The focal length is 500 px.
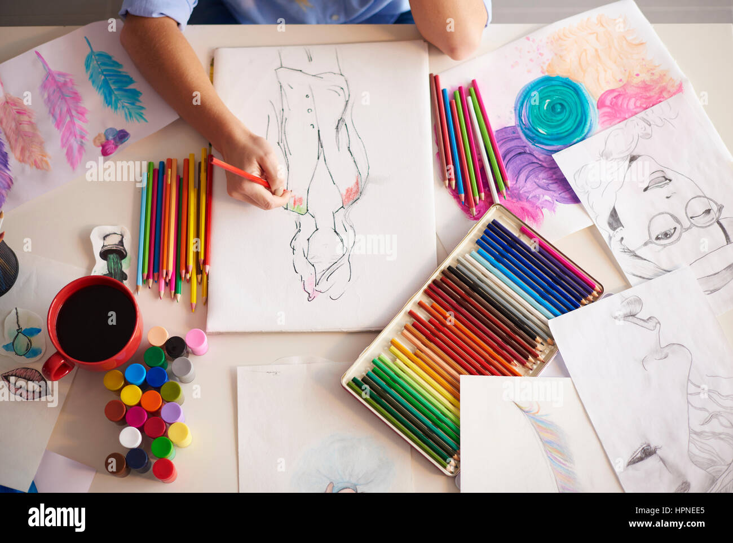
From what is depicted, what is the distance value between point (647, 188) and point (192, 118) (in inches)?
29.9

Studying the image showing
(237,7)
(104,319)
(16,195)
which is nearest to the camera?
(104,319)

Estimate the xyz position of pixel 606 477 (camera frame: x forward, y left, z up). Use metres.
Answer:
(0.71, -0.34, -0.29)

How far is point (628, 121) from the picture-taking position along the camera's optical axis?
85 centimetres

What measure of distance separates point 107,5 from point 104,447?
54.7 inches

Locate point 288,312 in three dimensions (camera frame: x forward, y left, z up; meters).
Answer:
(0.77, 0.12, -0.06)

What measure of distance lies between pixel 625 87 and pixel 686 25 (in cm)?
19

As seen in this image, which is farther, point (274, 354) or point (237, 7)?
point (237, 7)

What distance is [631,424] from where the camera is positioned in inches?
28.4

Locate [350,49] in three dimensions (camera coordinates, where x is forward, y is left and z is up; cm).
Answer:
(89, 3, 39)

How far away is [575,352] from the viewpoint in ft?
2.45

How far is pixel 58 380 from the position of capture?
2.43ft

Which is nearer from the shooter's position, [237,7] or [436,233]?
[436,233]

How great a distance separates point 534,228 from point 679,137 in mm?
296

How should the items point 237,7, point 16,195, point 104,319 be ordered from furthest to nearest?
point 237,7, point 16,195, point 104,319

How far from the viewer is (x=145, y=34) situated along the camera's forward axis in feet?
2.83

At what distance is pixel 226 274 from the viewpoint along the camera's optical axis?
30.8 inches

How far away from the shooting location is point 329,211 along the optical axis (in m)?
0.81

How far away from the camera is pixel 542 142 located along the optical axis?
33.7 inches

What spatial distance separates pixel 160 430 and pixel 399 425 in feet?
1.09

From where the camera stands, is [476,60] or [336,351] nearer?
[336,351]

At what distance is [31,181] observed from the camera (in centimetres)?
84
